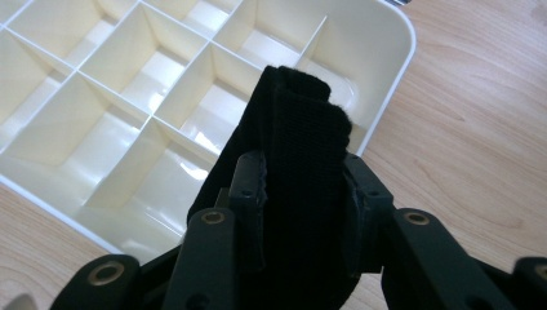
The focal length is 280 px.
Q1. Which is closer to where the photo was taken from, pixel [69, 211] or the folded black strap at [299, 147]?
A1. folded black strap at [299, 147]

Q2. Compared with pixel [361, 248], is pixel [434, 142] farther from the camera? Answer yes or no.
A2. yes

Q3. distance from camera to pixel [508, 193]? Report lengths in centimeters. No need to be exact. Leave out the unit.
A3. 23

